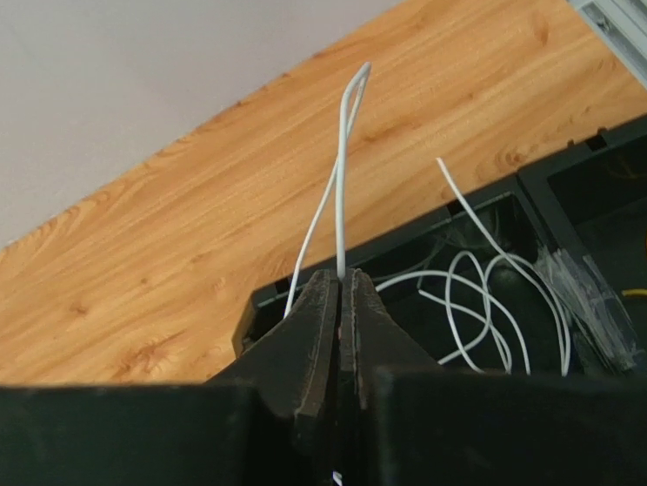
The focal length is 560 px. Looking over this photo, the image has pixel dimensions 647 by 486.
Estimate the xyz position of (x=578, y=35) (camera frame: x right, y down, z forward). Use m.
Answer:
(0.159, -0.129, 0.339)

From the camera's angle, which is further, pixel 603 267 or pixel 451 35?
pixel 451 35

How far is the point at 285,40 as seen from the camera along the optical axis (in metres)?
0.39

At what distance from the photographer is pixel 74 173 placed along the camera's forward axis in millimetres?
420

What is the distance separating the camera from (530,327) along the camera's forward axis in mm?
297

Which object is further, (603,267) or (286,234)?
(286,234)

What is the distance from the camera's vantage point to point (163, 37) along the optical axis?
34.9 centimetres

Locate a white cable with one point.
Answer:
(336, 178)

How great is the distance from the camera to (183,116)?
412mm

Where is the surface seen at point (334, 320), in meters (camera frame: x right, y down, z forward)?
(0.002, 0.015, 0.108)

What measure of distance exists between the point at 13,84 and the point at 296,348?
32.6 centimetres

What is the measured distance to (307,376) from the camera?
81mm

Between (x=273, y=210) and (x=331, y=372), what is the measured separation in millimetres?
295

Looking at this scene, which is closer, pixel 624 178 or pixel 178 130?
pixel 624 178

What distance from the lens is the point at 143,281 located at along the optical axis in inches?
15.75

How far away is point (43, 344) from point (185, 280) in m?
0.12

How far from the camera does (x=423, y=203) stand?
1.121 feet

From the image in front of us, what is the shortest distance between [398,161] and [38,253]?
0.29m
